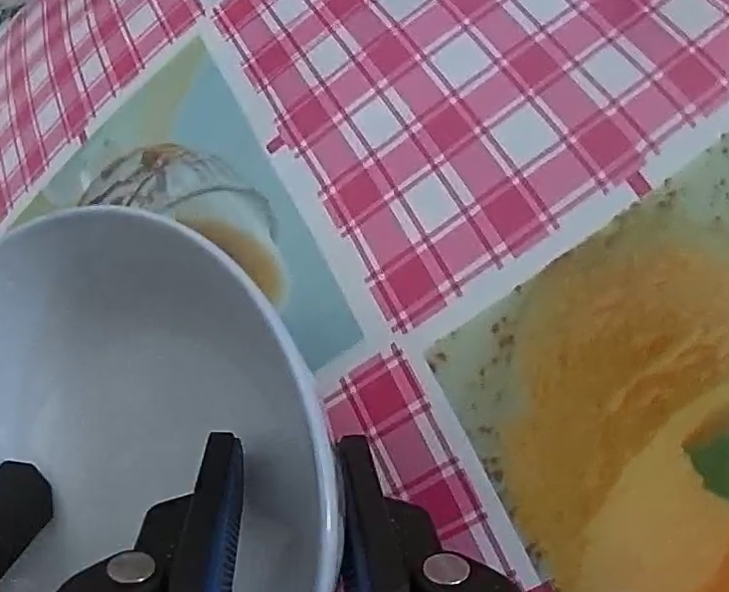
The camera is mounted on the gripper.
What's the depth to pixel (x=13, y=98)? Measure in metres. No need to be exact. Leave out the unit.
0.22

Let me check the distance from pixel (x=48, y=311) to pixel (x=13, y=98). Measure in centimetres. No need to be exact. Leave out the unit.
15

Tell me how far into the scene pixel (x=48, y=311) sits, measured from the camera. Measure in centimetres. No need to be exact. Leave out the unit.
13

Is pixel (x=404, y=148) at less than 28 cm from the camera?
yes

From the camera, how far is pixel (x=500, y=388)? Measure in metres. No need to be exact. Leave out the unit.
0.12

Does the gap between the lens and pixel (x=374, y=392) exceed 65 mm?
yes

